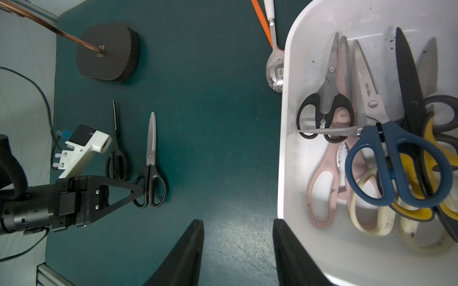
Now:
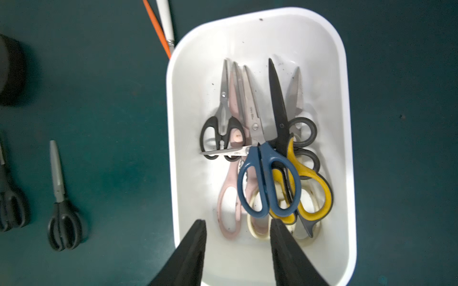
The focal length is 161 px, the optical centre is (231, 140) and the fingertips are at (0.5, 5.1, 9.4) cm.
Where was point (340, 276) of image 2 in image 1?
out of view
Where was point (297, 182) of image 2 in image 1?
[448, 169]
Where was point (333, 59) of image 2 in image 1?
out of view
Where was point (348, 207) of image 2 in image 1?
out of view
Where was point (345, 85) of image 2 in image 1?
out of view
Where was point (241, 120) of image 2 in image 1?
[349, 98]
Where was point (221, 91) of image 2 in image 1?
[328, 66]
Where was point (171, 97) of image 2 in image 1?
[287, 66]
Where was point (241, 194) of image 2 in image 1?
[350, 177]
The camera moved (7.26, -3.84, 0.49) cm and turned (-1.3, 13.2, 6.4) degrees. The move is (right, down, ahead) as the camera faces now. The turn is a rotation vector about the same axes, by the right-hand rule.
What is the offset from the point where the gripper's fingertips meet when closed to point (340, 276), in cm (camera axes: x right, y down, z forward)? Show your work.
Same point in image 1: out of view, so can't triangulate
Depth ≈ 13.6 cm
Right of the camera ≈ 9.2 cm
Down from the camera ≈ 10.8 cm
Offset = (right, down, depth) - fingertips = (9.2, 10.8, 13.6) - (0.5, 5.1, 9.4) = (8.7, 5.7, 4.2) cm
Is that point where the fingertips would close? no
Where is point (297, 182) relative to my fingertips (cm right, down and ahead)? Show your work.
Same point in image 1: (448, 169)
Lens distortion: small
Corrected for the turn = (448, 169) rotated by (1.3, -13.2, -6.4) degrees = (368, 142)
Disparity in x = 368 - 297 = 71 px
Pixels from centre = 368 - 231 = 137 px
Depth = (focal length * move right - pixels from centre * move ahead) / disparity = (161 * 7.26 - 137 * 0.49) / 71 = (1168.86 - 67.13) / 71 = 1101.73 / 71 = 15.5 cm
Right of the camera ≈ 6.4 cm
Down from the camera ≈ 3.8 cm
Offset = (right, down, depth) - fingertips = (6.4, 3.8, 15.5) - (0.5, 5.1, 9.4) = (5.9, -1.3, 6.1) cm
Is that point where the fingertips would close? no
